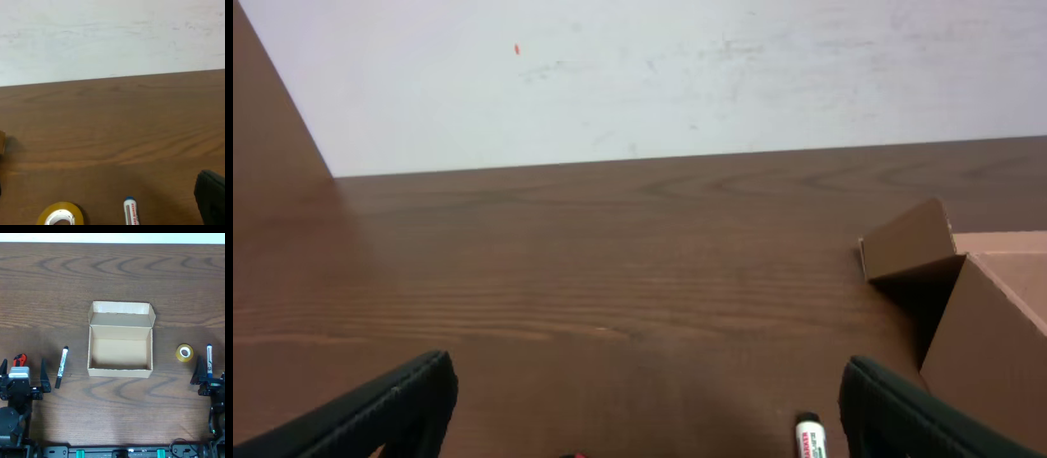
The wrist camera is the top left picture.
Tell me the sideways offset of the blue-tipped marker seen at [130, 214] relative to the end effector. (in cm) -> 3.9 centimetres right.
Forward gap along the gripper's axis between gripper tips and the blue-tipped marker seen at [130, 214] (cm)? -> 9.2 centimetres.
